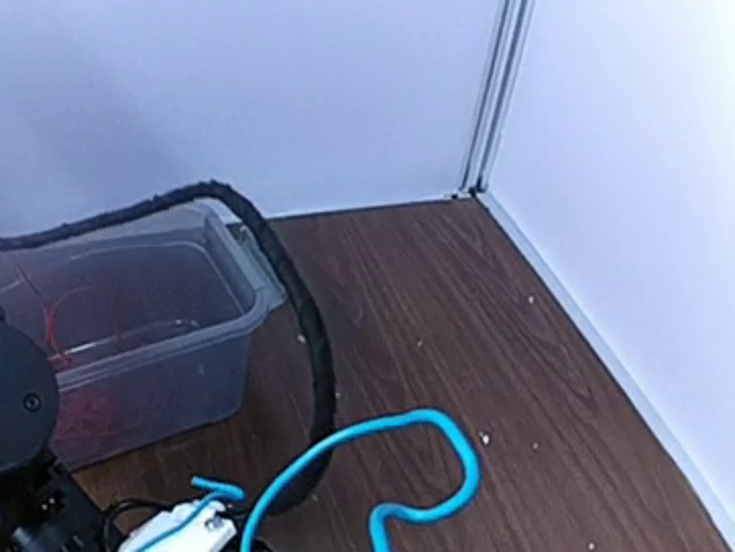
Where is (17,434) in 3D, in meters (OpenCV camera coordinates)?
(-0.119, 0.053, 0.210)

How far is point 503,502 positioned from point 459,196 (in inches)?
19.71

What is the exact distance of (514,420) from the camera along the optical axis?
632 millimetres

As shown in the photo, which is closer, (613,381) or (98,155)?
(613,381)

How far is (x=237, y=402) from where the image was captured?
0.58 meters

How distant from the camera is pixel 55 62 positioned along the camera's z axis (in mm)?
658

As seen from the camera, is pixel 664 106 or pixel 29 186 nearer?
pixel 664 106

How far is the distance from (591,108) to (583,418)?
336mm

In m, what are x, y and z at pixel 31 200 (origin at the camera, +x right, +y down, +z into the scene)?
(-0.397, -0.092, 0.750)

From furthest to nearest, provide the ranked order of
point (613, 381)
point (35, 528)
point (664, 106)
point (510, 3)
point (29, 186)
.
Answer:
1. point (510, 3)
2. point (29, 186)
3. point (613, 381)
4. point (664, 106)
5. point (35, 528)

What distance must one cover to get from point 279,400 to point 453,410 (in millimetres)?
160

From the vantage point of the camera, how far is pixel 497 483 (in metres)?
0.58

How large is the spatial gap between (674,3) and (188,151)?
21.98 inches

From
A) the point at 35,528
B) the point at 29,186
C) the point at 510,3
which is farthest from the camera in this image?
the point at 510,3

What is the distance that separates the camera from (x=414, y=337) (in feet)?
2.29

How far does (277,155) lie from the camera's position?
841 millimetres

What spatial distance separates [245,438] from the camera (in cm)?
57.8

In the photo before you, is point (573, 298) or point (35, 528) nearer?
point (35, 528)

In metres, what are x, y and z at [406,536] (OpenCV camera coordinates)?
(0.031, 0.208, 0.527)

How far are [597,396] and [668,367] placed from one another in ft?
0.27

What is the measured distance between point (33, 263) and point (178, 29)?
0.984ft

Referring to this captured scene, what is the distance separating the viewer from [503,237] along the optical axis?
0.86 metres

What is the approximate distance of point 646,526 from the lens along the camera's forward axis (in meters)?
0.56
